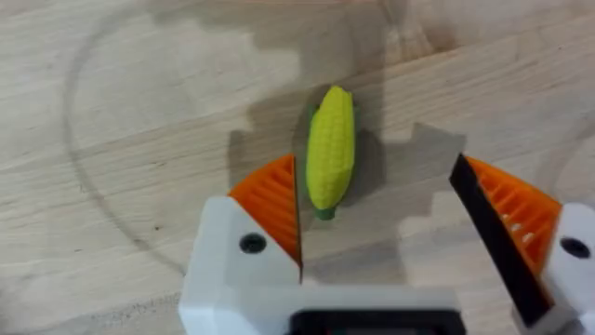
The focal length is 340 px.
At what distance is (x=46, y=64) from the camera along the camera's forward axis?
0.193 meters

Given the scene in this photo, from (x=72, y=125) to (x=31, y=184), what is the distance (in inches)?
1.89

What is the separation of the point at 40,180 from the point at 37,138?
0.027 meters

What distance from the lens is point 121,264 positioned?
0.779 ft

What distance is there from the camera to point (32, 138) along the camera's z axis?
0.670 ft

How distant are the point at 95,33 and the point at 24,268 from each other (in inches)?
6.49

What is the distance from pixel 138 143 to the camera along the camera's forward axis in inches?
8.47

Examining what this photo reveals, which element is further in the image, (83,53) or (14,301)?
(14,301)

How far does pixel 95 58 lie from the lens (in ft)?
0.645

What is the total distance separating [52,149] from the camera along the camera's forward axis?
209mm

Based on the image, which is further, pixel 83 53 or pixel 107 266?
pixel 107 266

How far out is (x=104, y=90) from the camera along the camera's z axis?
0.203 meters

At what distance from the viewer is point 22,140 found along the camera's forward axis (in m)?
0.204

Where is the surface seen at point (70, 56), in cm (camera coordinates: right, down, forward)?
(-12.9, -6.6, 19.4)

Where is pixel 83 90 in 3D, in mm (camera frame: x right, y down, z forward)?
(-126, -48, 201)

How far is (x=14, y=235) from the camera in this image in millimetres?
221

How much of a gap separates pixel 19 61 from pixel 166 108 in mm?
81

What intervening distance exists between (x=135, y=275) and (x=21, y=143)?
0.110m

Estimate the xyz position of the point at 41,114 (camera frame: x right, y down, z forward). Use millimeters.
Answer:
(-151, -33, 201)

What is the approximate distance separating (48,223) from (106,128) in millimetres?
77
